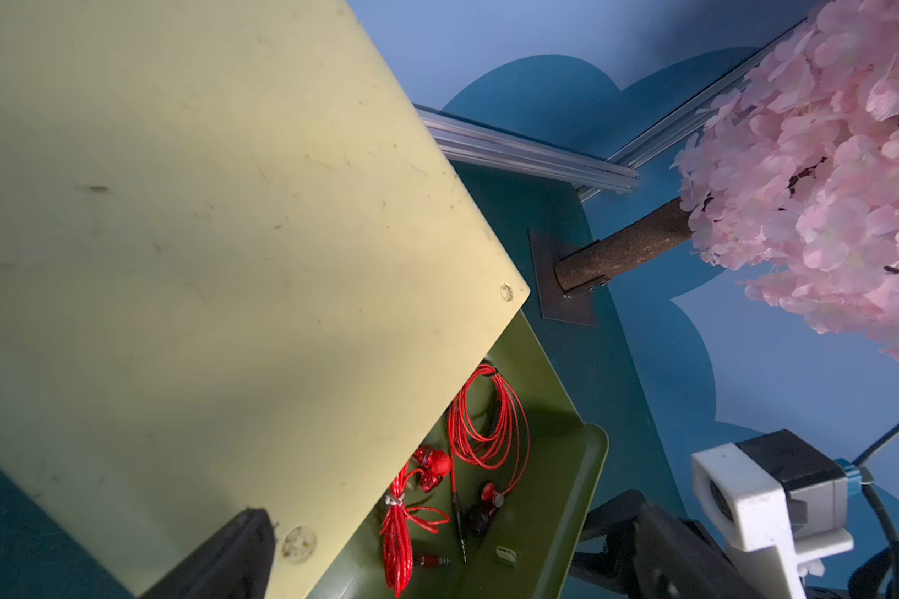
- I need the approach-axis distance from the fingertips to the pink blossom tree at column 834, row 169.
- Approximately 24.3 cm.
- The pink blossom tree at column 834, row 169: lateral and vertical shift needed to align the TCP?
- Right: 30.3 cm; up: 3.9 cm.
